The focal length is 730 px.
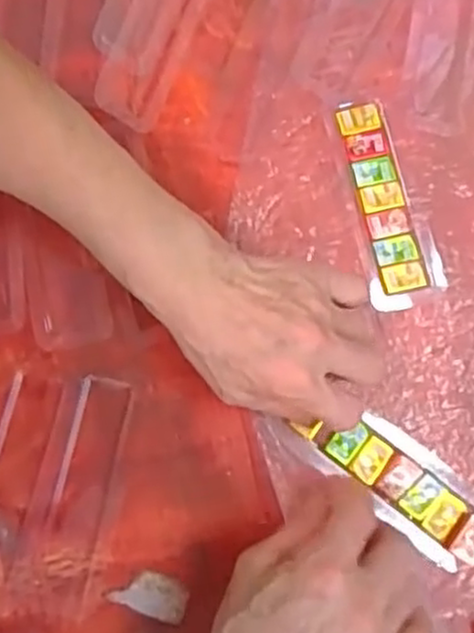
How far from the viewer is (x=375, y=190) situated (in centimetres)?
46.3

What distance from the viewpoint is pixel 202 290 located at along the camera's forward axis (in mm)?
379

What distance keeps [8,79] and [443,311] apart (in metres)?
0.292

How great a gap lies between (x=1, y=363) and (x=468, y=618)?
30.7cm

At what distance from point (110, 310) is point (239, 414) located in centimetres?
10.0

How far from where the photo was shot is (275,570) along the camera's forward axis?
366 millimetres

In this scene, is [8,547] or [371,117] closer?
[8,547]

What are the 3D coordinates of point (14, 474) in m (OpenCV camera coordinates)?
(-0.132, 0.092, 0.424)

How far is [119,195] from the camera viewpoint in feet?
1.200

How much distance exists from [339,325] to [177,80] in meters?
0.191

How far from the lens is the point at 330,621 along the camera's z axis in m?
0.353

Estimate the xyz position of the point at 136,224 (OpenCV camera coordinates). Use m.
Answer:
(-0.053, -0.048, 0.368)

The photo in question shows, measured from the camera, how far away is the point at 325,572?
1.170ft

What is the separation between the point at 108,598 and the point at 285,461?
12.8cm

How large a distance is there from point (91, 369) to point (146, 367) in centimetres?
3.3

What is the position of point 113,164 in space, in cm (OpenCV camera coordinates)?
(-6.6, -8.0, 37.0)

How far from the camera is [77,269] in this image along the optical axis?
43.9cm

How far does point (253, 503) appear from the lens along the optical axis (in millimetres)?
441

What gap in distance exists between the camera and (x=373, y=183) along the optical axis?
0.463 meters
